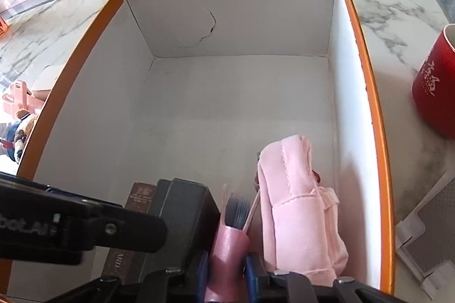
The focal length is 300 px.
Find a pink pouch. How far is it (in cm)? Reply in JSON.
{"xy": [296, 207], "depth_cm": 14.4}
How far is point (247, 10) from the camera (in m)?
0.265
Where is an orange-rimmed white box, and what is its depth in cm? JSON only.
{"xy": [359, 43], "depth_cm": 16.8}
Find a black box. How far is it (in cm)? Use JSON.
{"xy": [178, 223], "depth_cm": 17.0}
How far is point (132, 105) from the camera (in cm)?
31.6
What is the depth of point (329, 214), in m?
0.148
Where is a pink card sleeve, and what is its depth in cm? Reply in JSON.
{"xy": [229, 258], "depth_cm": 14.1}
